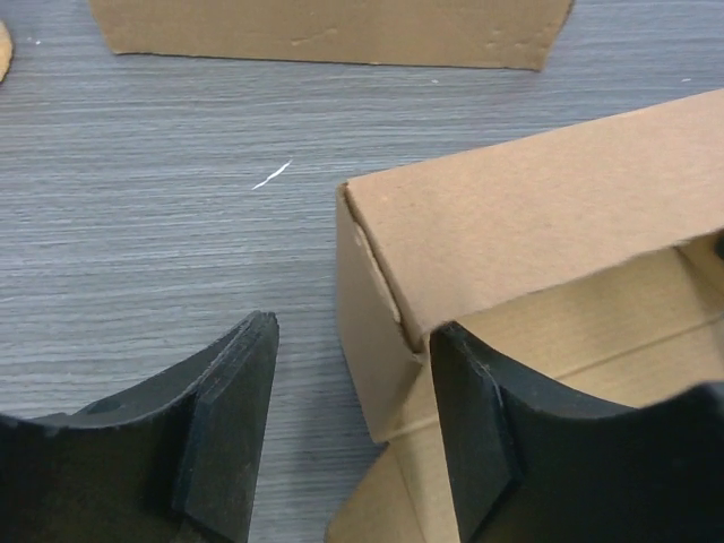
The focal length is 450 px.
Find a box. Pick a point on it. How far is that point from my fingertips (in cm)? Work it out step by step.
Where the fingertips would meet: at (353, 328), depth ≈ 14.9 cm
Box: at (448, 33), depth ≈ 24.5 cm
Forward = object depth - fingertip depth = 24.5 - 14.9 = 9.6 cm
Right of the fingertips ≈ 5.1 cm
Down from the fingertips ≈ -15.2 cm
Distance = √(forward² + right² + down²) = √(9.6² + 5.1² + (-15.2)²) = 18.7 cm
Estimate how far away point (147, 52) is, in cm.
26.0
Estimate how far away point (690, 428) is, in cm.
3.9
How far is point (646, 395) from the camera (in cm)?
19.4
